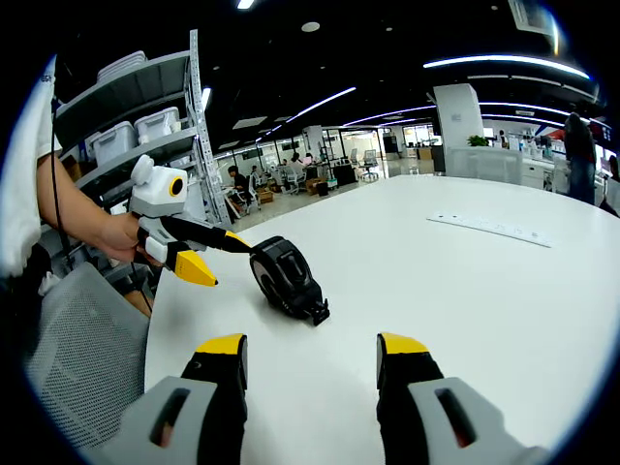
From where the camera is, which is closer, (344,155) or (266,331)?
(266,331)

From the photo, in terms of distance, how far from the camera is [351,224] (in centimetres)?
47.1

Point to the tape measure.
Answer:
(287, 277)

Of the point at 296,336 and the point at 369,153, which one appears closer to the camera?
the point at 296,336

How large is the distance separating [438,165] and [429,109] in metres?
1.691

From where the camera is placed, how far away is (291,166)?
5.227 metres

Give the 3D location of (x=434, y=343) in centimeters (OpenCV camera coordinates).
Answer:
(11.0, 9.5, 14.5)

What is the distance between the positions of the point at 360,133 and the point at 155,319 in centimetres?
577.6

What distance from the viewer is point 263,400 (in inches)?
5.11

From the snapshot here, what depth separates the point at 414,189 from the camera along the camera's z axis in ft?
2.228

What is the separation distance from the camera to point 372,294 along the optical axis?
235 millimetres

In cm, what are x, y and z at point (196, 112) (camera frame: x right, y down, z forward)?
(-59.4, -64.0, 76.1)

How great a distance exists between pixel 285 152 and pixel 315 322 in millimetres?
5718

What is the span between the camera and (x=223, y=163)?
5.052 m

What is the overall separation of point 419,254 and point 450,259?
52 mm

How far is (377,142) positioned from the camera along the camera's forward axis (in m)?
4.969

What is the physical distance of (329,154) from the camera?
513.7 centimetres

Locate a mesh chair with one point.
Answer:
[77, 348]

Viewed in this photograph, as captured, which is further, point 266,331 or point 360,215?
point 360,215
